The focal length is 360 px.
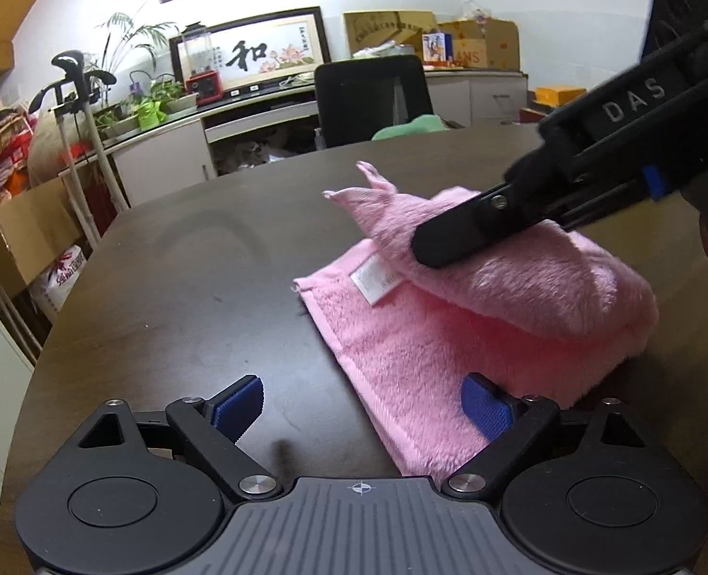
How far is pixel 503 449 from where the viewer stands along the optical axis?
7.1cm

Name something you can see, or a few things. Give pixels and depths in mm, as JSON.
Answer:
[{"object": "dark brown round wooden table", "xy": [173, 269], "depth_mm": 307}, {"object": "fluffy pink terry towel", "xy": [451, 349], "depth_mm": 171}, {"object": "white care label", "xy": [371, 283], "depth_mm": 218}]

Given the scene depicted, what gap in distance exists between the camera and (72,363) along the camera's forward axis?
216mm

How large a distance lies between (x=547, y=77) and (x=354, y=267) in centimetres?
195.4

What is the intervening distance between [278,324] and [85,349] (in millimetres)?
175

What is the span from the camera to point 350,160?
0.49 metres

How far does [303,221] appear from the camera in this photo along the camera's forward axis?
344 millimetres

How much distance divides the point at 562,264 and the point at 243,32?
215.3cm

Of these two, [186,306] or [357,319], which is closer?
[357,319]

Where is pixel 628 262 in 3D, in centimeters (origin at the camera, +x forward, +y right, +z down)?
(22.9, 22.8, -2.2)

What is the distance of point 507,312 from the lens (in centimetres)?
12.9

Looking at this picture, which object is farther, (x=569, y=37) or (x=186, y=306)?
(x=569, y=37)

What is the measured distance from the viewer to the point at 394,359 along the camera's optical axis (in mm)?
178

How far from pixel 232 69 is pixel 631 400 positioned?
7.052ft

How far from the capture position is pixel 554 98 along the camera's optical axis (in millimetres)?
1188

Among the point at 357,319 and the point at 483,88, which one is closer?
the point at 357,319

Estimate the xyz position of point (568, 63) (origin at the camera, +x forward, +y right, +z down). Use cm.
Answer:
(127.0, 106.9, -114.1)

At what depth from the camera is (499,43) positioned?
58.81 inches
